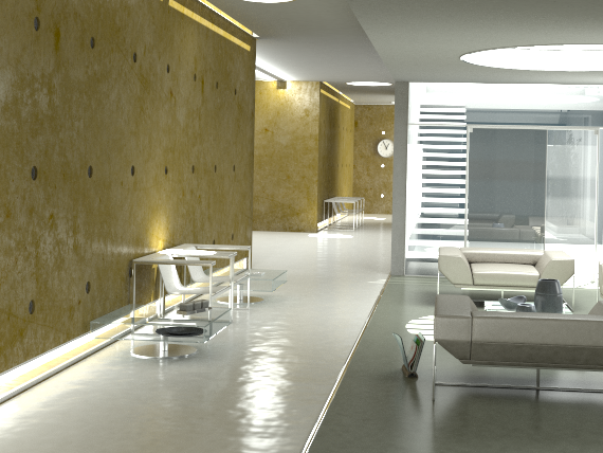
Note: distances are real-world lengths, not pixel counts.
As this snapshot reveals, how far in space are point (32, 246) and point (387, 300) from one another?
5.20 meters

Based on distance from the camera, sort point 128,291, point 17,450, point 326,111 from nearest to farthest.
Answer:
1. point 17,450
2. point 128,291
3. point 326,111

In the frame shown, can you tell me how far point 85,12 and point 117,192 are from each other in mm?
1601

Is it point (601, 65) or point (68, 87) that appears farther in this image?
point (601, 65)

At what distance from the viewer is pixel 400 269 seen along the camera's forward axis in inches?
516

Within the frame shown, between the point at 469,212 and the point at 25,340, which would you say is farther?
the point at 469,212

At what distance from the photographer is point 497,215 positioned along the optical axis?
12.8m

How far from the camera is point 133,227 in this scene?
8456 millimetres

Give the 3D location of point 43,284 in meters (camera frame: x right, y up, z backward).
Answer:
(-1.78, -0.39, -6.63)

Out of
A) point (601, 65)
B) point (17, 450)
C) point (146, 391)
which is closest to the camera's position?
point (17, 450)

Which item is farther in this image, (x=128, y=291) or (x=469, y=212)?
(x=469, y=212)

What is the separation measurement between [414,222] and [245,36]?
346 cm

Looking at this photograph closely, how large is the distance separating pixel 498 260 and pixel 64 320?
560 centimetres

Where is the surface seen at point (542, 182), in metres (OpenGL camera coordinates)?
(3.29, 0.60, -12.67)

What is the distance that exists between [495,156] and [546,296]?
4.48 metres

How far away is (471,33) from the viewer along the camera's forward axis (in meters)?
7.93

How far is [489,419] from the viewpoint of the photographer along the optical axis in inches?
229

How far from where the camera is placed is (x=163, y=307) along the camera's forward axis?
8.10m

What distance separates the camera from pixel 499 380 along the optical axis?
6.86 m

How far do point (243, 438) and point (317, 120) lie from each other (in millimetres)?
15314

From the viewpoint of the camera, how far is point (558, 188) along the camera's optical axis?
41.5 ft

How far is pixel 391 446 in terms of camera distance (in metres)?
5.28

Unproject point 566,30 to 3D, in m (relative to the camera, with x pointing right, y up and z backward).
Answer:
(2.19, 1.62, -7.58)
